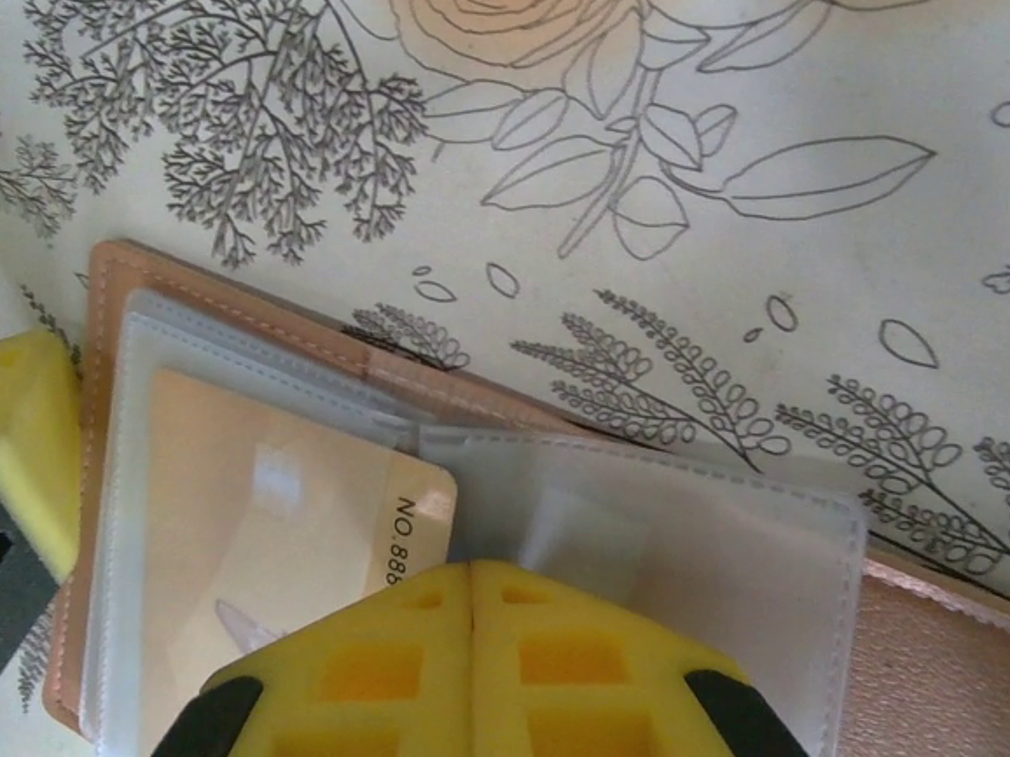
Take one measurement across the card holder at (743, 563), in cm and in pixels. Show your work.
Physical size ≈ 5.1 cm
Edge pixels: (452, 540), (851, 630)
Size in the image = √((851 − 452)² + (630 − 540)²) = 409 px
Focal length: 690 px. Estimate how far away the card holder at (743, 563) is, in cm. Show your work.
Depth = focal length × physical size ÷ size in the image = 690 × 5.1 ÷ 409 = 8.6 cm
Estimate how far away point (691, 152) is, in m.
0.080
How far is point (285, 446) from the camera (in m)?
0.106
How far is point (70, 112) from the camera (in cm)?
11.9
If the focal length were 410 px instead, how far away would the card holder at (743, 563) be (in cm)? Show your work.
Depth = focal length × physical size ÷ size in the image = 410 × 5.1 ÷ 409 = 5.1 cm
